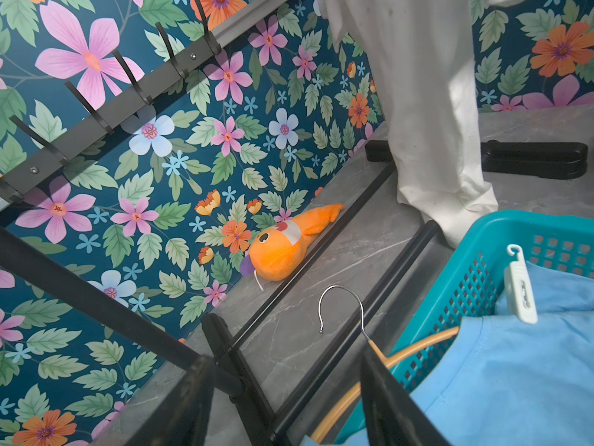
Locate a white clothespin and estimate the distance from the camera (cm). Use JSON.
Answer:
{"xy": [520, 288], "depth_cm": 24.4}

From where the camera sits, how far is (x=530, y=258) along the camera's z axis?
0.928 ft

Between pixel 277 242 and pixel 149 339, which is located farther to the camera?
pixel 277 242

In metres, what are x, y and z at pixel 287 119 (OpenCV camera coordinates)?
(-0.024, -0.237, 0.613)

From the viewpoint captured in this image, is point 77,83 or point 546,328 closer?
point 546,328

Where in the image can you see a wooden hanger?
(425, 342)

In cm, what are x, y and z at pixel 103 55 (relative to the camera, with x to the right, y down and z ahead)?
(-29.9, -24.3, 37.9)

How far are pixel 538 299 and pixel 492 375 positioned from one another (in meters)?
0.10

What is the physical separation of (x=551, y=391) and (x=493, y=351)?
3.9 cm

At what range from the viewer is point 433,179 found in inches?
15.80

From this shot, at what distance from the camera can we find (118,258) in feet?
1.51

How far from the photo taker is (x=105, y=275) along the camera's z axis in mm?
455

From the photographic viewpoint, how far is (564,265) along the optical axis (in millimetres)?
264

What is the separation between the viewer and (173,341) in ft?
0.93

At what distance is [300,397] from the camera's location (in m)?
0.33

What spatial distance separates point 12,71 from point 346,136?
0.67 m

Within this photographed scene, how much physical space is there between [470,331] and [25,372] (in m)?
0.67

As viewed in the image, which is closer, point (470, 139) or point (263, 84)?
point (470, 139)

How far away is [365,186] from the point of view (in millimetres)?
616
